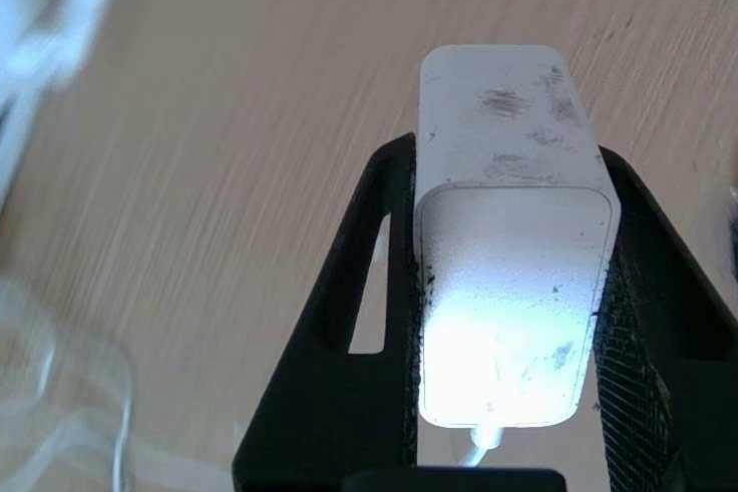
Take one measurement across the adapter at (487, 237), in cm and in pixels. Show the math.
True span ≈ 2.9 cm
Opposite edges: (413, 237), (615, 237)
Span in the image = 615 − 413 = 202 px
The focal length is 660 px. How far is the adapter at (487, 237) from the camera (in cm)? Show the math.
Depth = focal length × true span / span in the image = 660 × 2.9 / 202 = 9.5 cm
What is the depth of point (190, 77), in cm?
30.1
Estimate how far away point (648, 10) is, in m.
0.285
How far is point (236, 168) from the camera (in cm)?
30.4
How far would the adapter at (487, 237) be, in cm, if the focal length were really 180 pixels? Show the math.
Depth = focal length × true span / span in the image = 180 × 2.9 / 202 = 2.6 cm
